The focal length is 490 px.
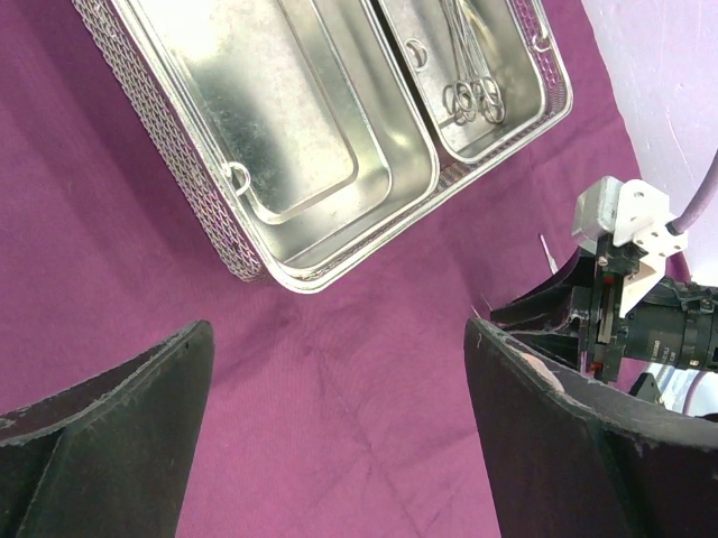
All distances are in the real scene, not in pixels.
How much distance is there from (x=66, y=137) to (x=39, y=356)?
116 millimetres

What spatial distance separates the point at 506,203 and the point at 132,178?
33.8cm

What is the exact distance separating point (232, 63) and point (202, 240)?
117 millimetres

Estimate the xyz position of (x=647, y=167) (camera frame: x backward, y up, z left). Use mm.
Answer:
(-682, 141, -401)

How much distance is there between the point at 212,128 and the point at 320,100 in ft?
0.284

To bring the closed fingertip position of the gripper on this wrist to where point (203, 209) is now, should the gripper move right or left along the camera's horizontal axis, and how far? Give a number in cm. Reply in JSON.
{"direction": "left", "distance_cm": 8.0}

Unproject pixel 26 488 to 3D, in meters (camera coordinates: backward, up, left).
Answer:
(-0.059, -0.028, 0.042)

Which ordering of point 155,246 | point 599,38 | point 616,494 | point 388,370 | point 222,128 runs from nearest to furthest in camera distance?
point 616,494 < point 155,246 < point 222,128 < point 388,370 < point 599,38

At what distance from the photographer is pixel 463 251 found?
1.412 ft

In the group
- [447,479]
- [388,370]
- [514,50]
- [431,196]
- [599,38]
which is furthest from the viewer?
[599,38]

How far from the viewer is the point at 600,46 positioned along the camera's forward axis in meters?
0.640

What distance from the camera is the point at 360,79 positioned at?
14.10 inches

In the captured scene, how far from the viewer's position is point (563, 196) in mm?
533

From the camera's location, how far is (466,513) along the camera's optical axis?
0.403 m

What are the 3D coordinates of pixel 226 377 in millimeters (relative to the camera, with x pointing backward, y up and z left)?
(-293, -66, 81)

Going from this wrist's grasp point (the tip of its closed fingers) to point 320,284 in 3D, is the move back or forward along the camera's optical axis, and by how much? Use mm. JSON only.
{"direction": "forward", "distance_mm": 110}

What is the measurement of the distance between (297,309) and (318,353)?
3.4 centimetres

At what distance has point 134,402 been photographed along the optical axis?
90 millimetres

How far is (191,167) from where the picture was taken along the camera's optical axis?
0.812 feet

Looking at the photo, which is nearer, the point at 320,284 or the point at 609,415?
the point at 609,415

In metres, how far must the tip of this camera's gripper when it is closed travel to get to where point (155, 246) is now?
0.172

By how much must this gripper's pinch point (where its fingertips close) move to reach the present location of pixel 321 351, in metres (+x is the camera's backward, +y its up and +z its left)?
(-0.186, -0.038, 0.019)

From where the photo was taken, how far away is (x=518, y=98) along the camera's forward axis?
1.496 ft

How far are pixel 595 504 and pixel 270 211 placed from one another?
269 millimetres

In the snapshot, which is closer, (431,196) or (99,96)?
(99,96)

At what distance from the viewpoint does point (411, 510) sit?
0.369 meters

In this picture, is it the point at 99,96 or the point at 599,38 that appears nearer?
the point at 99,96
